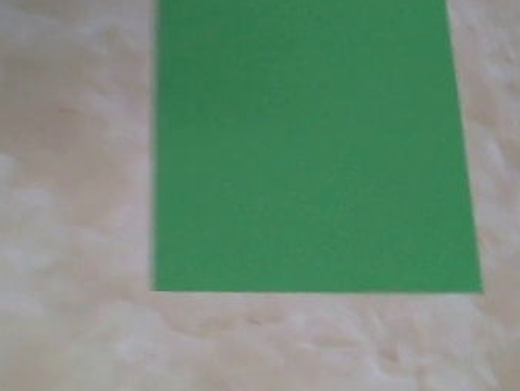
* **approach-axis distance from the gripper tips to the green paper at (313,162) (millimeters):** 202
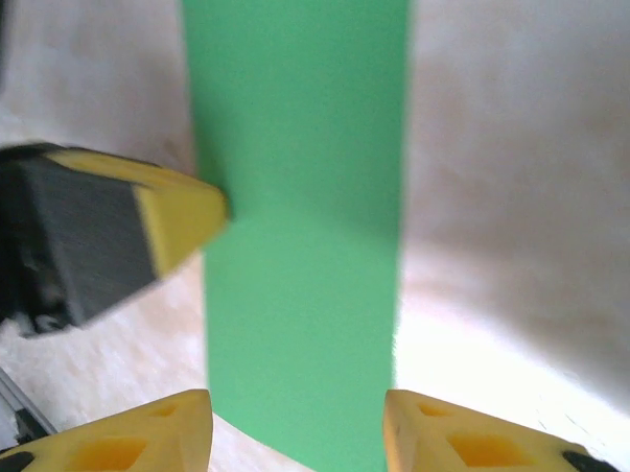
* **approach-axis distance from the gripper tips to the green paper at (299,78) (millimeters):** 78
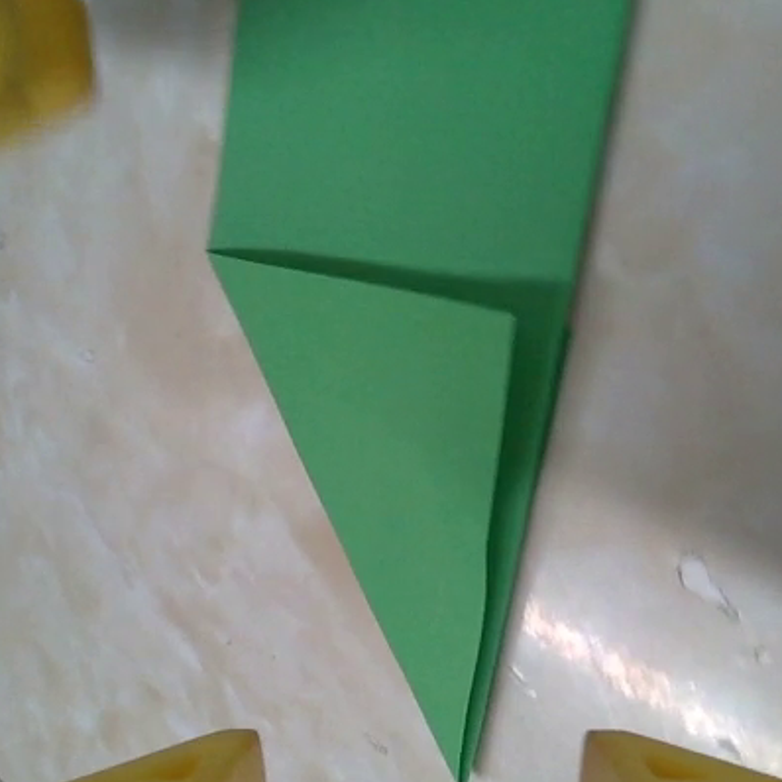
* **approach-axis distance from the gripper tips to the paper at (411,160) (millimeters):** 94
